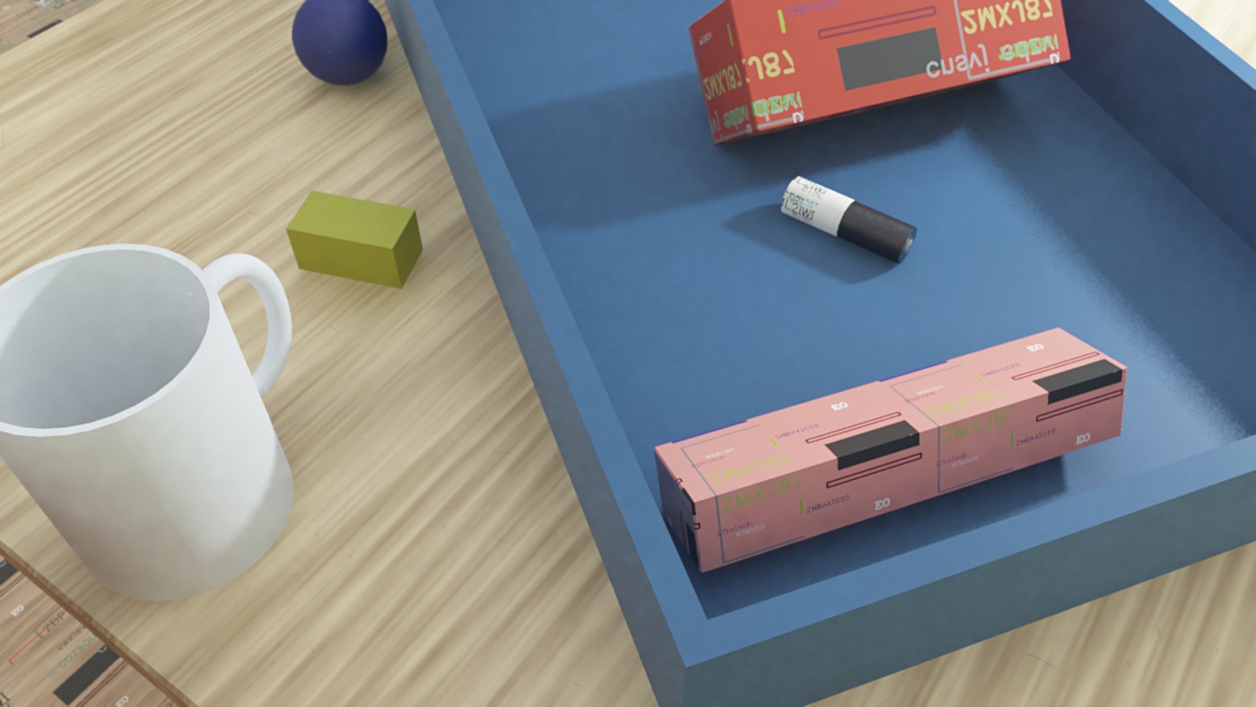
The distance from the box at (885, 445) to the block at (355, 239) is 280 millimeters.
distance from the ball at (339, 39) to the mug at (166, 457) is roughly 331 millimeters
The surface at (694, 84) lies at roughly 662 millimeters from the camera.
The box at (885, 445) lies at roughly 426 millimeters from the camera.
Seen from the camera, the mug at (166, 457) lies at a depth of 376 millimeters.
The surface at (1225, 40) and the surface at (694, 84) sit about 356 millimeters from each other.
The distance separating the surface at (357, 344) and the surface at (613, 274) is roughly 135 millimeters.
